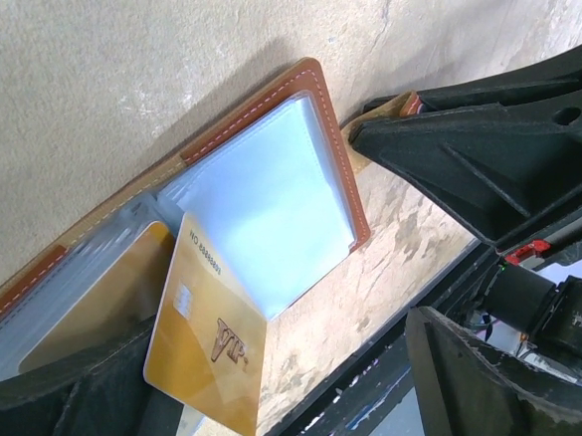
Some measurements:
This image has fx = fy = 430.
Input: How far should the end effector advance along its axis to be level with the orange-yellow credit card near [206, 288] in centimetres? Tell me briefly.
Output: 0.6 cm or so.
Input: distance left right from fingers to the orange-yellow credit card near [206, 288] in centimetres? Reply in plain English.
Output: 3.2 cm left to line up with the orange-yellow credit card near [206, 288].
